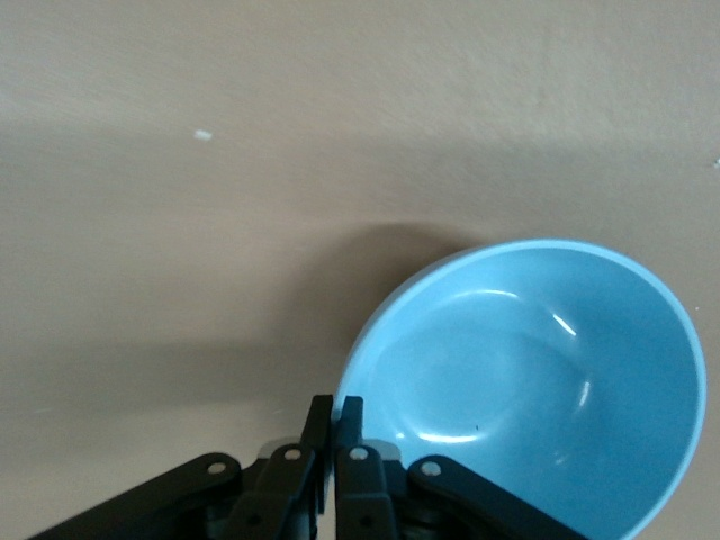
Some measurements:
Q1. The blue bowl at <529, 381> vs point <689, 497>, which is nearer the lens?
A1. the blue bowl at <529, 381>

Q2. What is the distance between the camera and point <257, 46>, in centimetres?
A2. roughly 15.3 centimetres

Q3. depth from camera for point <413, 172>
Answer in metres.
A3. roughly 0.175 metres

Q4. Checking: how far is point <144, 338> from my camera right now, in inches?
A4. roughly 7.0 inches

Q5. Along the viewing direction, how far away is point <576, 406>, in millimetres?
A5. roughly 187 millimetres

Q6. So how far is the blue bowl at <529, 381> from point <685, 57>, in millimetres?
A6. roughly 149 millimetres

